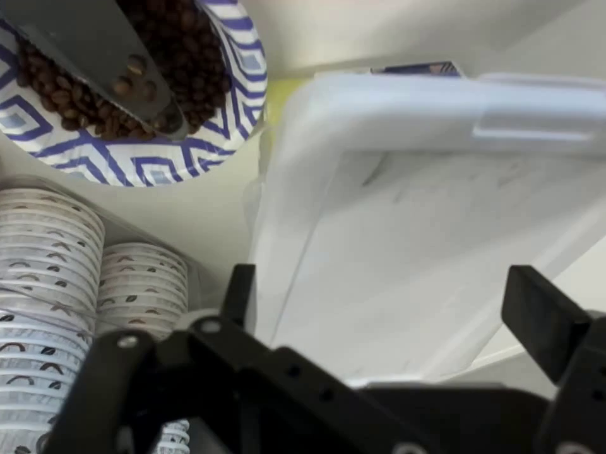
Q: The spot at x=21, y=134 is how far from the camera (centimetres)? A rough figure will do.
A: approx. 25 centimetres
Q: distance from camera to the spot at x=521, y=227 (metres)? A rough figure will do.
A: approx. 0.25 metres
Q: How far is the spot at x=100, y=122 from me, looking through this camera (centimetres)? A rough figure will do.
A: approx. 28 centimetres
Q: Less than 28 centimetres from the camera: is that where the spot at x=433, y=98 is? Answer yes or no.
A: yes
